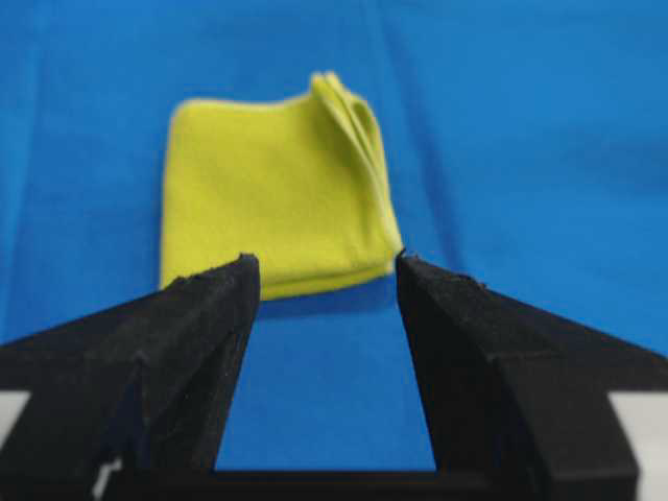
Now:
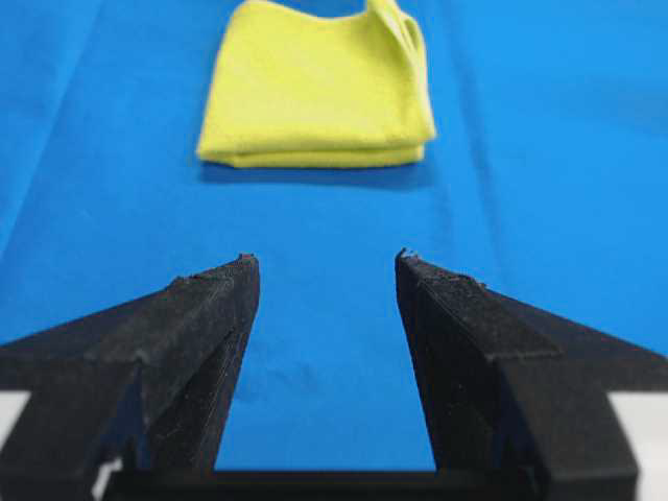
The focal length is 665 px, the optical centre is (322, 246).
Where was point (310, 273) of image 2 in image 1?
[293, 432]
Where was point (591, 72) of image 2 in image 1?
[559, 123]
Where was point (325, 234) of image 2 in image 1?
[303, 379]
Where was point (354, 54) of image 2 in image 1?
[305, 154]
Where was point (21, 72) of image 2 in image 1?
out of view
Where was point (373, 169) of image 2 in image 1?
[343, 288]
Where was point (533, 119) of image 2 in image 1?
[504, 195]
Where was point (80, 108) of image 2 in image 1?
[32, 257]
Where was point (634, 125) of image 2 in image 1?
[610, 186]
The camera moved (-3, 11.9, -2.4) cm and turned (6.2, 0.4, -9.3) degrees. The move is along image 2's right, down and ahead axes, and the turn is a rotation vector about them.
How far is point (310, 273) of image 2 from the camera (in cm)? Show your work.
In image 1: (293, 432)
Lens distortion: small
Without the rotation = (293, 432) rotated by (-6.2, -0.4, 9.3) degrees = (250, 504)
Shift in y = 504 - 273 = 231 px
Pixels from centre = 504 - 246 = 258 px
Depth = (focal length × move down - pixels from centre × move ahead) / shift = (665 × 11.9 - 258 × (-2.4)) / 231 = (7913.5 - (-619.2)) / 231 = 8532.7 / 231 = 36.9 cm
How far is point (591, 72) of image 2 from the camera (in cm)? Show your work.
In image 1: (559, 123)
Lens distortion: small
Without the rotation = (559, 123) rotated by (-6.2, -0.4, 9.3) degrees = (562, 235)
Shift in y = 235 - 72 = 163 px
Pixels from centre = 235 - 246 = -11 px
Depth = (focal length × move down - pixels from centre × move ahead) / shift = (665 × 11.9 - (-11) × (-2.4)) / 163 = (7913.5 - 26.4) / 163 = 7887.1 / 163 = 48.4 cm
